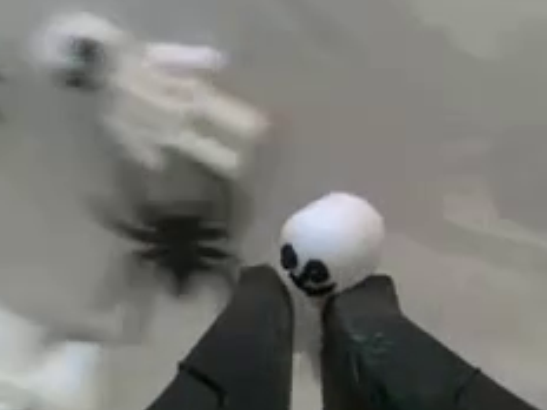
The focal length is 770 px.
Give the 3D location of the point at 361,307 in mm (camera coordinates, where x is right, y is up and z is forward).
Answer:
(11, -13, 95)

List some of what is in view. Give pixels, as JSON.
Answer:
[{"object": "little white skull trinket", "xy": [328, 243]}]

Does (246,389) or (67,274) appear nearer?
(246,389)

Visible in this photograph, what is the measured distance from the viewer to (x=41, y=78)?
0.125m

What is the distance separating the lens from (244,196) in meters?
0.131

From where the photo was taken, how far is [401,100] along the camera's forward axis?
126mm

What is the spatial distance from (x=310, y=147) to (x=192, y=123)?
0.020 metres

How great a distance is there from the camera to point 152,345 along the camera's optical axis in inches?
5.64

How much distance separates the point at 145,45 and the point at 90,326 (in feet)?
0.173

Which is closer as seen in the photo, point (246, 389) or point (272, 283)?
point (246, 389)

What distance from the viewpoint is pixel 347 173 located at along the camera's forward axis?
0.130 m

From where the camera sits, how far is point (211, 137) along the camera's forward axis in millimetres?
127

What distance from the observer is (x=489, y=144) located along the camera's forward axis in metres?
0.128

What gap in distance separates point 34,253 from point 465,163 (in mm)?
77

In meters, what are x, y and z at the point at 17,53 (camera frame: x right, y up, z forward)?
(-0.042, 0.025, 0.123)

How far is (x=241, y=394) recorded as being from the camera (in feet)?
0.232

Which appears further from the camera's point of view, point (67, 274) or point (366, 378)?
point (67, 274)
